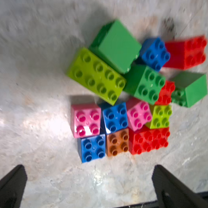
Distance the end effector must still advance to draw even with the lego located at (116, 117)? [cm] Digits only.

7.3

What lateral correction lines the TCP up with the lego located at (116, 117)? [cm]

right 3.3

